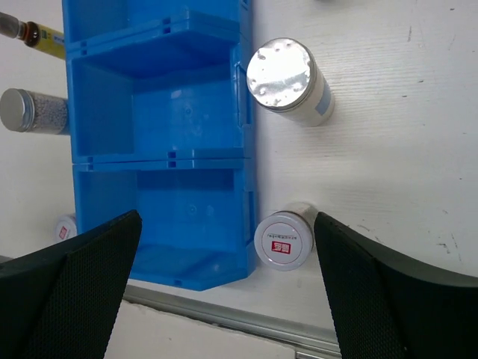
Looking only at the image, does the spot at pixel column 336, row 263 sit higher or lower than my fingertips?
Lower
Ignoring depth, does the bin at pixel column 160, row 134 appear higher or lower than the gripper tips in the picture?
Higher
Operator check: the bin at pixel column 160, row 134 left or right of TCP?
Left
